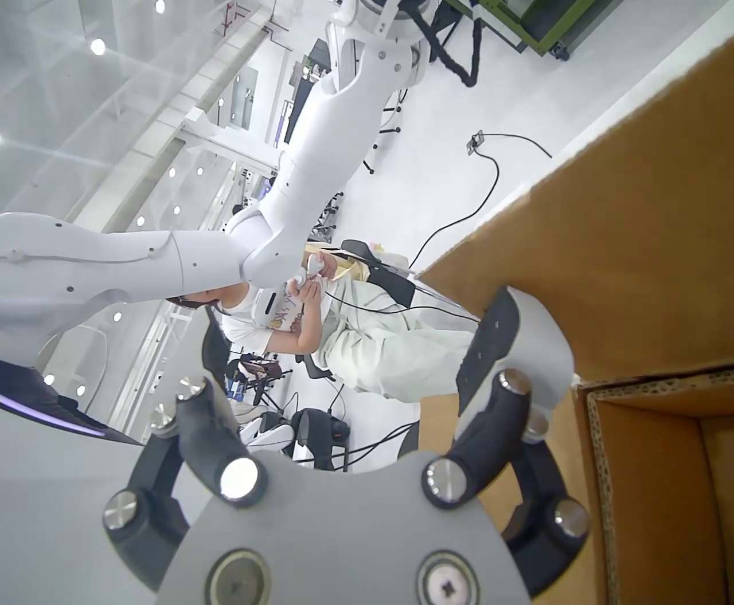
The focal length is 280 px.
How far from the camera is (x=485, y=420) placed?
0.068 metres

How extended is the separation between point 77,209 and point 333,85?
514.0 cm

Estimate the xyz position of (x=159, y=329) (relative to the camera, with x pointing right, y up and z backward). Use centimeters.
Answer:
(-293.4, -57.5, -404.2)

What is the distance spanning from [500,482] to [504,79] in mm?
2000

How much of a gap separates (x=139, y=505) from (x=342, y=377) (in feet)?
2.744

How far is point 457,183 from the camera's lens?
5.270 feet

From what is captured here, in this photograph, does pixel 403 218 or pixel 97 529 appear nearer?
pixel 97 529

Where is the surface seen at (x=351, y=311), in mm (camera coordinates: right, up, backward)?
(-13, -69, -922)

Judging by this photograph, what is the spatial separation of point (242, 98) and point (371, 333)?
621.1 cm

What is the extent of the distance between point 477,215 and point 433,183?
60.1cm

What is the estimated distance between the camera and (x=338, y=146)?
303 millimetres

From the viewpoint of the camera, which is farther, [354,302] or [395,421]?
[395,421]

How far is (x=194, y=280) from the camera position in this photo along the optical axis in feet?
1.217

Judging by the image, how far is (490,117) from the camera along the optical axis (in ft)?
4.891

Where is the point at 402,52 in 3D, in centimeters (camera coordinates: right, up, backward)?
(4.6, 22.5, -24.4)

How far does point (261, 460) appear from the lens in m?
0.060

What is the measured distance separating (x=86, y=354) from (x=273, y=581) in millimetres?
5077

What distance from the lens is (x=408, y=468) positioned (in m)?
0.060

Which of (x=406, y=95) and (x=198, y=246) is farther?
(x=406, y=95)

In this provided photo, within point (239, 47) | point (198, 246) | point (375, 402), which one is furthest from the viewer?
point (239, 47)

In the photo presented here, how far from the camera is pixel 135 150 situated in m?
4.177

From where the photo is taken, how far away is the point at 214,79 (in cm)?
471.3

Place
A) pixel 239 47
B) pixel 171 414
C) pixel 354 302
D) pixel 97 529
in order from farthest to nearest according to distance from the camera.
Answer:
pixel 239 47, pixel 354 302, pixel 97 529, pixel 171 414
